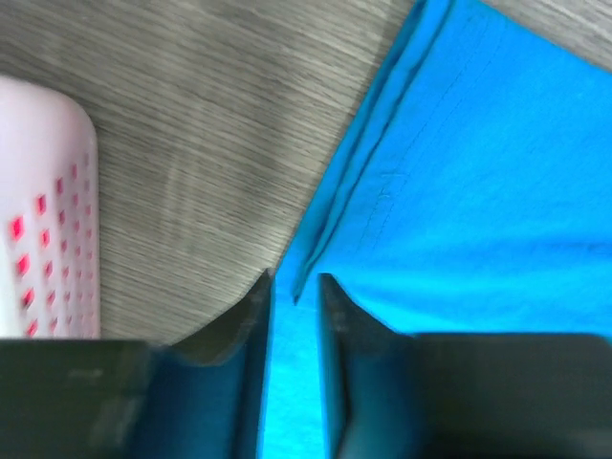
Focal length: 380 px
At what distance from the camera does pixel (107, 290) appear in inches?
7.4

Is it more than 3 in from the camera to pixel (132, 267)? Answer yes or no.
yes

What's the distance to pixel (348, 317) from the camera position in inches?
3.8

